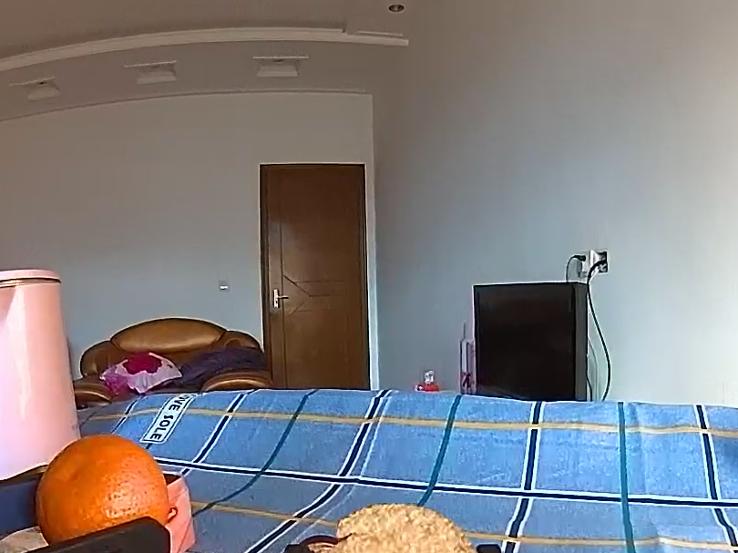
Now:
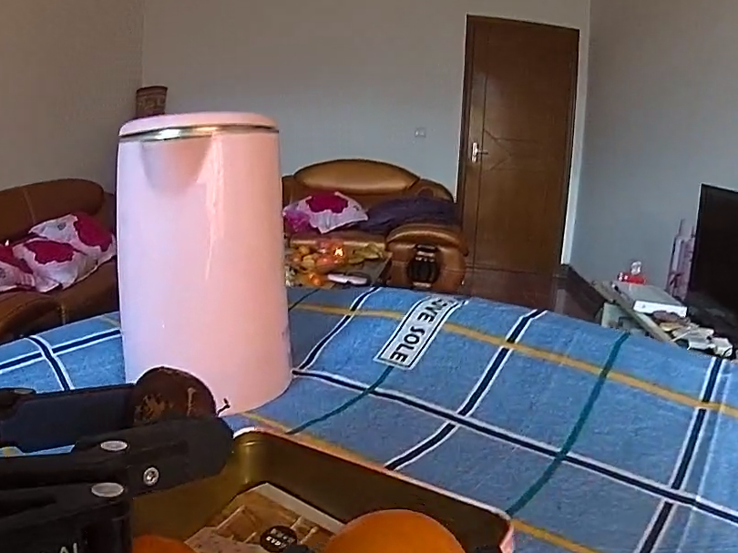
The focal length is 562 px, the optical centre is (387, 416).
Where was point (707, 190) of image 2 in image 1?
[479, 290]
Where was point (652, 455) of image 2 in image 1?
[326, 461]
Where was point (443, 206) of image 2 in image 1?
[250, 354]
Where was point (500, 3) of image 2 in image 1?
[291, 148]
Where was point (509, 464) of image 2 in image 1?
[223, 484]
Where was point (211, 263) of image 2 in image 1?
[20, 376]
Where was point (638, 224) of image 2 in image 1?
[432, 338]
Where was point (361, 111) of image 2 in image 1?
[168, 271]
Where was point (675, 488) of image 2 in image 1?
[342, 477]
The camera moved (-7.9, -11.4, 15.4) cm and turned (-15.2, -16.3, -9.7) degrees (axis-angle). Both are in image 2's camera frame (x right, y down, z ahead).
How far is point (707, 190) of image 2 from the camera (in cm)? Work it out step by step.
In image 1: (479, 290)
Lens distortion: too large to triangulate
Depth by eye ≈ 170.4 cm
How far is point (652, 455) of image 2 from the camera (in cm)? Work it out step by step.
In image 1: (326, 461)
Lens distortion: too large to triangulate
Depth by eye ≈ 33.4 cm
